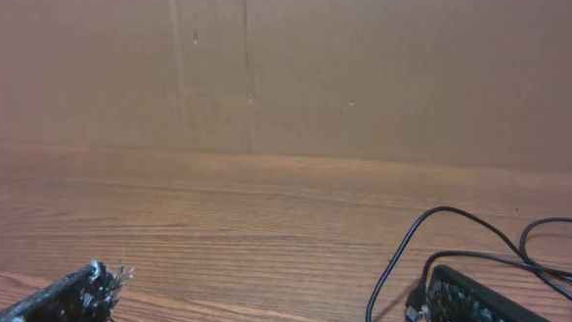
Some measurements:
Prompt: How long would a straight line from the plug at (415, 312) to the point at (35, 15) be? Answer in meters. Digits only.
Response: 0.821

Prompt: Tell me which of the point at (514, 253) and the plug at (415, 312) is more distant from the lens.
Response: point at (514, 253)

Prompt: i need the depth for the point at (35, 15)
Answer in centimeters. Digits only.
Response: 61.3

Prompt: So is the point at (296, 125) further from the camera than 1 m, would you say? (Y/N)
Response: N.

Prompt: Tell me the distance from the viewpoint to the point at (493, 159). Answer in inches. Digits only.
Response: 23.5

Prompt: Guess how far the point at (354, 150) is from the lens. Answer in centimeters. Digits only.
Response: 63.0

